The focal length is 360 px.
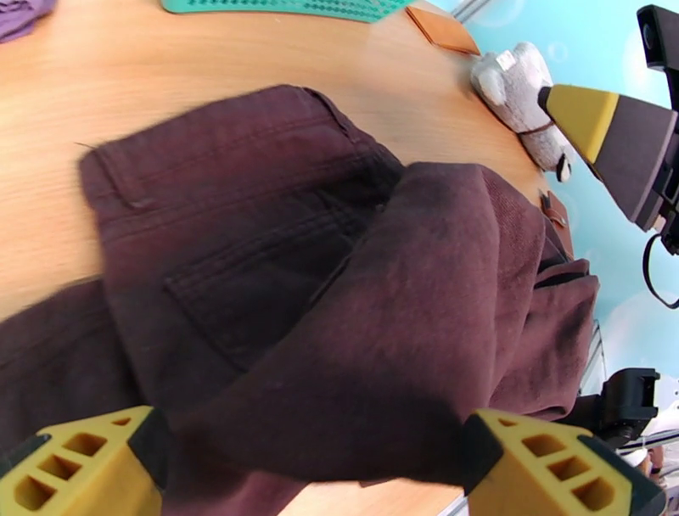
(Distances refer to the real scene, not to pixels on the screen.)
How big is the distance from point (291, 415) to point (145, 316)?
0.318 feet

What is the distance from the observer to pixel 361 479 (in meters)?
0.089

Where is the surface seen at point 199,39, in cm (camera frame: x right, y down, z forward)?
(-10.1, -18.5, 24.1)

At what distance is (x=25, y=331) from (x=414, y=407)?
7.22 inches

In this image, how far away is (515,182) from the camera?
0.431m

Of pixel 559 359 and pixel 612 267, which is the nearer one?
pixel 559 359

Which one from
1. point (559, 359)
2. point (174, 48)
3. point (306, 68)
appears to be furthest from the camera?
point (306, 68)

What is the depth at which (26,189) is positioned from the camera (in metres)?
0.149

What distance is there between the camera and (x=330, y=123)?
0.239m

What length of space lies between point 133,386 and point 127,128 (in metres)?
0.156

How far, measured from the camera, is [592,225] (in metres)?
0.541

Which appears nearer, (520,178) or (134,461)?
(134,461)

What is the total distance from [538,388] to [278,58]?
332 mm

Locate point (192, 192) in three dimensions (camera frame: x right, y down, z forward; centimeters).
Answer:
(-7.4, -4.0, 19.6)

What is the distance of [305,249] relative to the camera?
0.672ft

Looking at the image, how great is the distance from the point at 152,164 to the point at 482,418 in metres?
0.205

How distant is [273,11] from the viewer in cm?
29.6

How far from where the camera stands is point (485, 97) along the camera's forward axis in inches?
17.69

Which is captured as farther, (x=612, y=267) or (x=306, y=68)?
(x=612, y=267)

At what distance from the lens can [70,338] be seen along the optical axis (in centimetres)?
14.3

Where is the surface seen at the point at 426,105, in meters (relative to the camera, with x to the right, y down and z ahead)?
(0.122, -0.178, 0.367)

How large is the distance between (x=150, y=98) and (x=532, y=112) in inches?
19.71

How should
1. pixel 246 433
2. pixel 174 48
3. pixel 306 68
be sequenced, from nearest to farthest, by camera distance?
pixel 246 433 → pixel 174 48 → pixel 306 68
